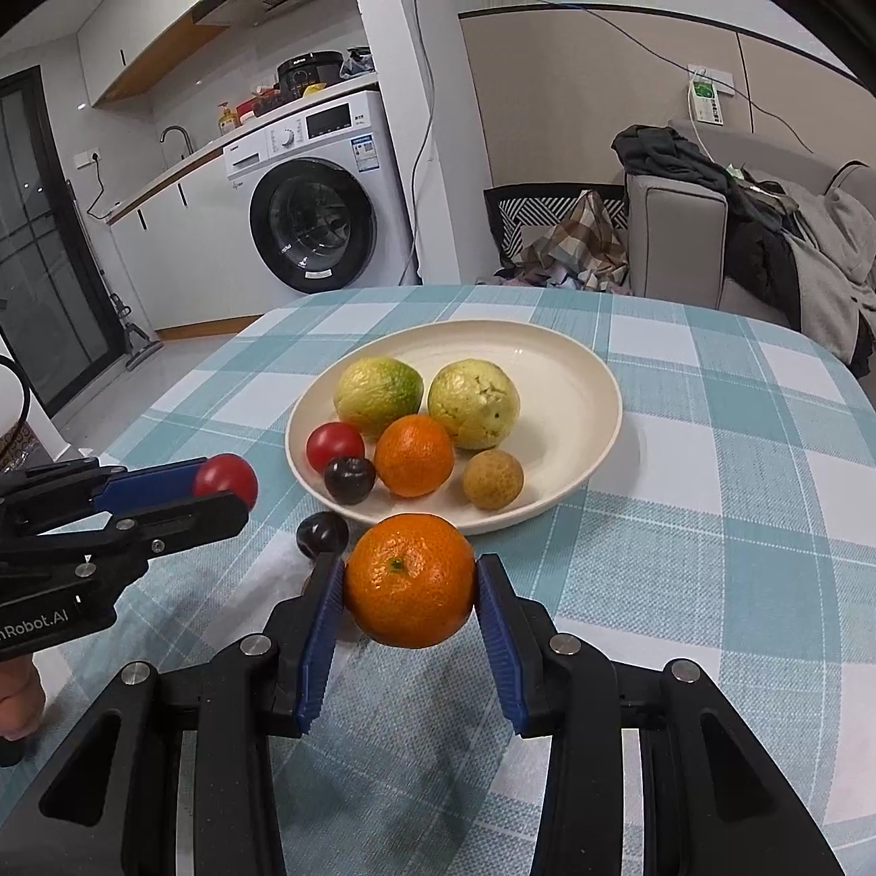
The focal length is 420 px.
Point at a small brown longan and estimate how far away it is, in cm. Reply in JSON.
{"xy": [494, 480], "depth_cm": 18.0}
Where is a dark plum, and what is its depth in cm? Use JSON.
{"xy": [350, 480], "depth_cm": 20.1}
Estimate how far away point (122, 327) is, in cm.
188.2
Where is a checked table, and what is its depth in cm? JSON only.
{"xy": [726, 573], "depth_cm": 14.2}
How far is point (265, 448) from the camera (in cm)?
28.0
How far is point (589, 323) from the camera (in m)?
0.324
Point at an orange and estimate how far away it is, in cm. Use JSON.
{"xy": [411, 580], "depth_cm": 10.5}
